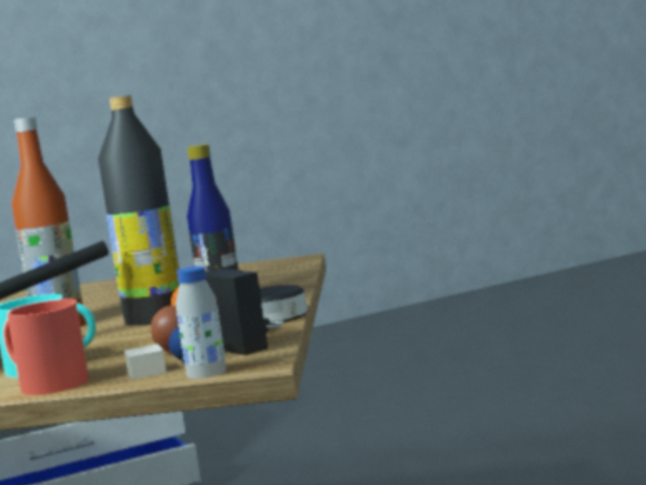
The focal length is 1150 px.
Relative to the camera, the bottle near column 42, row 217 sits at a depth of 1.56 m.
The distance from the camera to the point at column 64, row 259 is 1.49 m.
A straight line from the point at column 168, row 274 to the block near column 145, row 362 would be 0.30 m long.
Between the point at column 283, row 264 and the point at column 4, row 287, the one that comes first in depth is the point at column 4, row 287.
